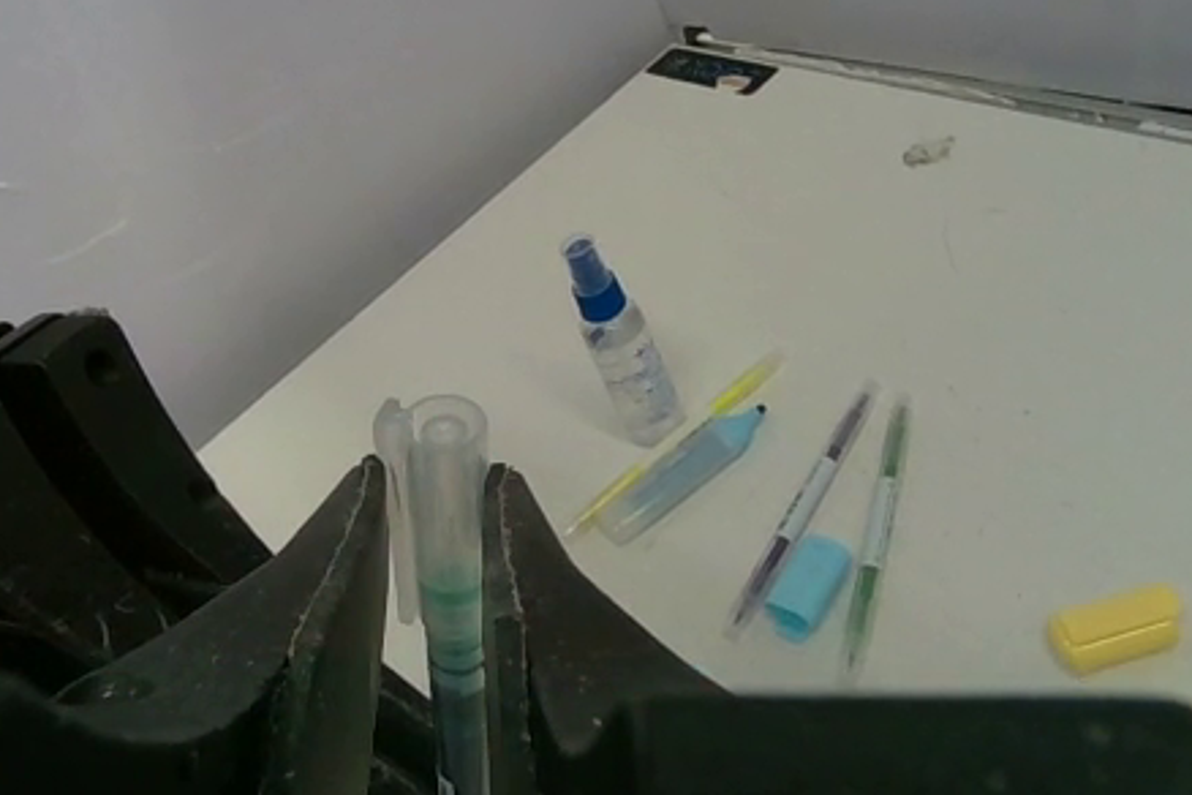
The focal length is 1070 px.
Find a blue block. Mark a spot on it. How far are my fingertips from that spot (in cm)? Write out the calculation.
Where the fingertips would meet: pixel (437, 499), depth ~ 14.9 cm
Blue block: pixel (804, 586), depth ~ 45.0 cm
Ahead = object depth - fingertip depth = 45.0 - 14.9 = 30.1 cm
Right of the fingertips ~ 14.2 cm
Down from the fingertips ~ 7.1 cm
Straight-line distance = sqrt(ahead**2 + right**2 + down**2) = sqrt(30.1**2 + 14.2**2 + 7.1**2) = 34.0 cm
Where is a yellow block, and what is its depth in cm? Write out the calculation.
Position in the image: (1114, 627)
Edge pixels: (1107, 596), (1125, 662)
Apparent size = sqrt((1125 - 1107)**2 + (662 - 596)**2) = 68 px
True size ~ 2.6 cm
Distance = focal length * true size / apparent size = 1070 * 2.6 / 68 = 40.9 cm
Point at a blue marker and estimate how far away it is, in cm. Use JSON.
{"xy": [700, 466], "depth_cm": 52.7}
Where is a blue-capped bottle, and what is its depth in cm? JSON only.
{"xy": [627, 344], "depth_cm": 52.1}
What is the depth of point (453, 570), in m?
0.15
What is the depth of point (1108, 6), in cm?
59.2
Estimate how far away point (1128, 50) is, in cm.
60.1
